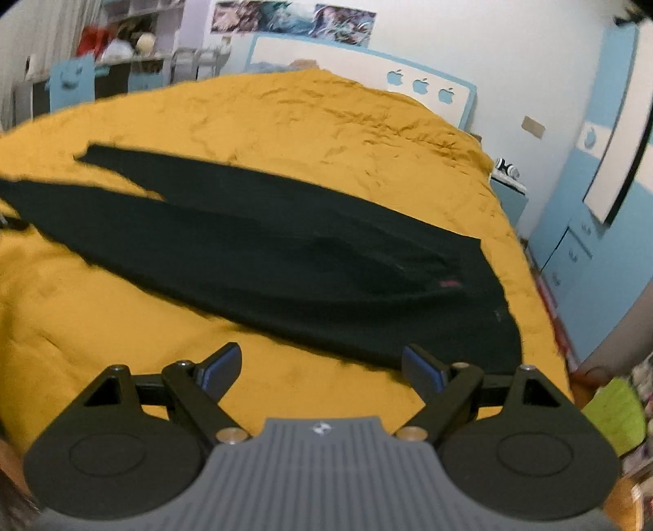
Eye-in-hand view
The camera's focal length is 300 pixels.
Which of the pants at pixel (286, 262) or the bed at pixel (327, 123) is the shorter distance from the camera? the pants
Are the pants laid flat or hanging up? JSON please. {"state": "laid flat"}
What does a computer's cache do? It keeps frequently used data close at hand so it can be accessed faster.
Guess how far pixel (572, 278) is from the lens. approx. 137.3 centimeters
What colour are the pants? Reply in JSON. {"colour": "black"}
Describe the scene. A bedroom is seen from above a bed with a yellow cover, where a pair of black pants is spread out. Blue and white furniture stands around the room, and pictures hang on the wall behind the headboard. A grey and black gripper fills the bottom of the view.
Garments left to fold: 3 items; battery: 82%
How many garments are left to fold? There are 3 items left to fold.
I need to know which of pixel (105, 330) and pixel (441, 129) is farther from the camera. pixel (441, 129)
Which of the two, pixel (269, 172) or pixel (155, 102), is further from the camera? pixel (155, 102)
